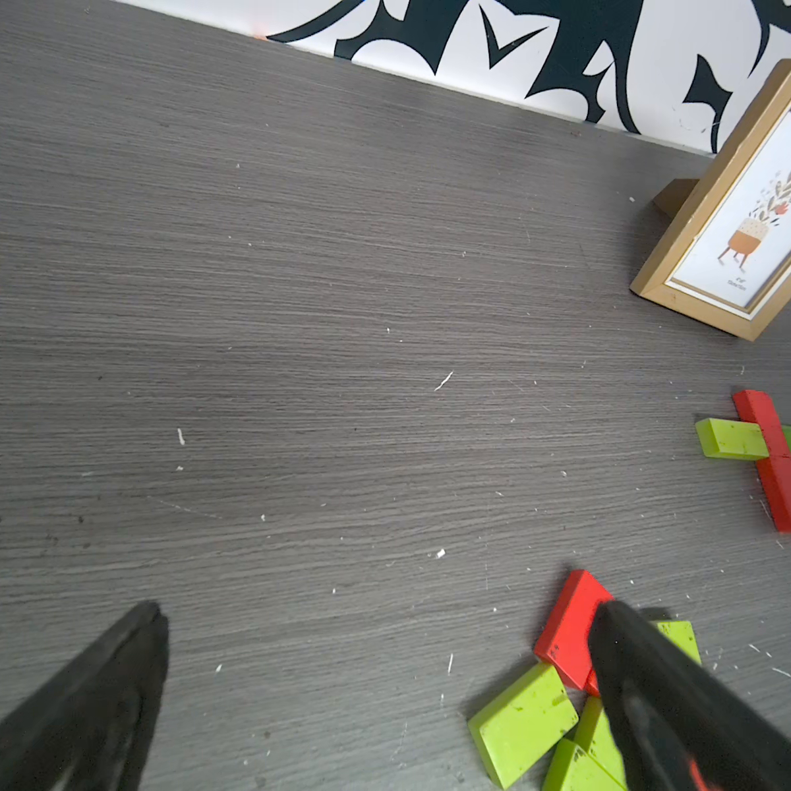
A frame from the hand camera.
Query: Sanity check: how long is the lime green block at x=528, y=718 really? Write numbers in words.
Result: Six centimetres.
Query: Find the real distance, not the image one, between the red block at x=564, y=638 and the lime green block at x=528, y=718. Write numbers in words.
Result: Five centimetres.
